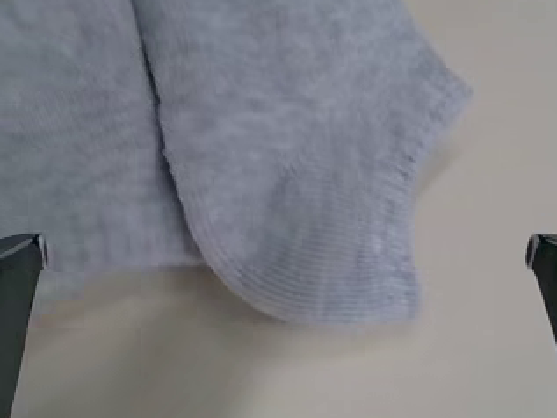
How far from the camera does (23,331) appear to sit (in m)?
0.096

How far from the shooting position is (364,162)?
0.159 meters

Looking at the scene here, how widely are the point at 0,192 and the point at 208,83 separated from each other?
0.160 ft

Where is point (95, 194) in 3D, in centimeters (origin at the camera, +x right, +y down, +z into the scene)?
(-3.4, -0.3, 12.7)

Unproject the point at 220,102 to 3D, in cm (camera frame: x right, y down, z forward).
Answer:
(-1.2, -2.2, 14.4)

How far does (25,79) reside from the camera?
0.126 meters

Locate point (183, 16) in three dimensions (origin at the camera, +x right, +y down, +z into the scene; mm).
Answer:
(-21, -42, 149)

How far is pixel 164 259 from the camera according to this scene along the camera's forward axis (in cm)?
13.1

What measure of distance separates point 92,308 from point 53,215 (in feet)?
0.060

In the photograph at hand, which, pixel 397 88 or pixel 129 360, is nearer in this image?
pixel 129 360

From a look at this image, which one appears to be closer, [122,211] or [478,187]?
[122,211]

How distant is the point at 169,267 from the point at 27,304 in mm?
37

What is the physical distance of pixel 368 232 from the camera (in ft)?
0.502

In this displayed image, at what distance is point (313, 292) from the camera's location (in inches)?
5.61

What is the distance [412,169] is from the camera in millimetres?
166

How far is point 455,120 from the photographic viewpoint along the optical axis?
18.2 cm

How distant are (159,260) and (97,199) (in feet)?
0.054

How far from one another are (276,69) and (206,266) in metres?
0.049

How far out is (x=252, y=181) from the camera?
0.143 m

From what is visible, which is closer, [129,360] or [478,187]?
[129,360]

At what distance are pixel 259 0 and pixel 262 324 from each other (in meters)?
0.075
